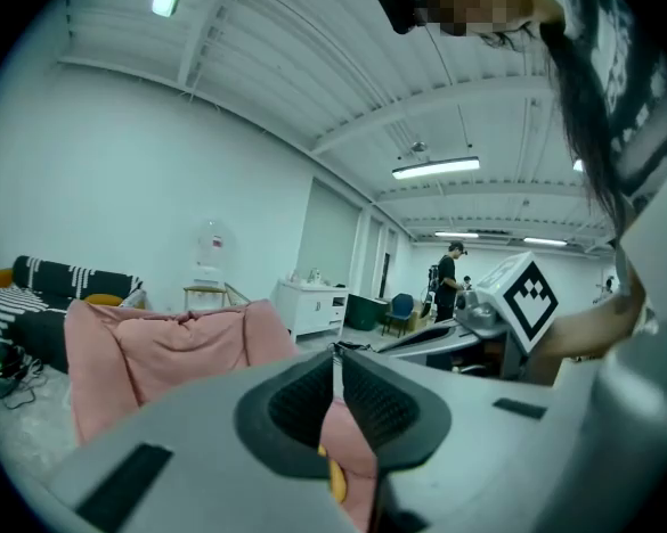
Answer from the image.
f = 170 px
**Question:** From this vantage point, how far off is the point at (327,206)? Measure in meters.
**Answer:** 2.987

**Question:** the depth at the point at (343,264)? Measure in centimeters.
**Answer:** 349.4

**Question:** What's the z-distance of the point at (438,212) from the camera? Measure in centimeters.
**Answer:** 376.3

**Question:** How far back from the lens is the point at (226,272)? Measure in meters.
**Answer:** 1.764

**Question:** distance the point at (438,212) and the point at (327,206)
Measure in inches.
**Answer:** 111.3

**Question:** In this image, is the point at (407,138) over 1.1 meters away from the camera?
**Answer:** Yes

